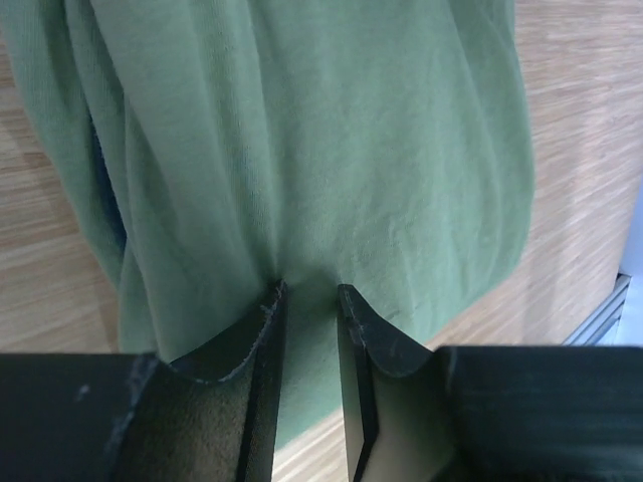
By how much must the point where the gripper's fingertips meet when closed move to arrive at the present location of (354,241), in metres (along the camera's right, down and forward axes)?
(0.016, -0.019, 0.008)

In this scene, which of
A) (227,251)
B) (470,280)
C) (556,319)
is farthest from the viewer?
(556,319)

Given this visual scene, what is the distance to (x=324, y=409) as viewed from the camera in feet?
0.536

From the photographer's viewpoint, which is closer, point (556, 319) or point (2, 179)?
point (2, 179)

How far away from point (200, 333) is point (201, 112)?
68mm

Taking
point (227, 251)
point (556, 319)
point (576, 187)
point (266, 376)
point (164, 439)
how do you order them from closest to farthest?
point (164, 439), point (266, 376), point (227, 251), point (576, 187), point (556, 319)

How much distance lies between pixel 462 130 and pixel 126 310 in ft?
0.532

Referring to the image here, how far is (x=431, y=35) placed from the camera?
166 mm

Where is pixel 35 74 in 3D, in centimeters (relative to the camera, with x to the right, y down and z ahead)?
(-7.2, -4.2, 9.8)

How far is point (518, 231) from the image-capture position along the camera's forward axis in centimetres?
23.4

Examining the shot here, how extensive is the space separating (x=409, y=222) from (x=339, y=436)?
0.460 ft

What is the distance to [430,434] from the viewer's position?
0.137ft

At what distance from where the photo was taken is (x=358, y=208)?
15.5 centimetres

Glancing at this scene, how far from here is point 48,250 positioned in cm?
11.5

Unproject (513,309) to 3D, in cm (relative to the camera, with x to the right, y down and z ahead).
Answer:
(16.9, 5.9, 34.7)

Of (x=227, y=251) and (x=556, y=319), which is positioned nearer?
(x=227, y=251)

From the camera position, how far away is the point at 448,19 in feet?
0.566

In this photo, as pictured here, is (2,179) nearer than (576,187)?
Yes

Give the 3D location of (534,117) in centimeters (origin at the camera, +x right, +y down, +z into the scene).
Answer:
(15.1, -8.9, 27.7)

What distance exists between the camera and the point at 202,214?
118 mm

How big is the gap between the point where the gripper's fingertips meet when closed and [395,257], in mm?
43

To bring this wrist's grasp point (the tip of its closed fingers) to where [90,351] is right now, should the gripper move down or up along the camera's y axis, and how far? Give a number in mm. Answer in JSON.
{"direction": "down", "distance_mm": 19}

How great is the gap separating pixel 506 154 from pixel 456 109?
0.047 metres

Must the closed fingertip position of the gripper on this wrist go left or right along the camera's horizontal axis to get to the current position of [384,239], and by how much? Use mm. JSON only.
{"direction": "right", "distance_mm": 29}

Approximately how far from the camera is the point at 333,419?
0.225 metres

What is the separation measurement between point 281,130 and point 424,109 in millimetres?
70

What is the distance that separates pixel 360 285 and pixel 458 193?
0.240 feet
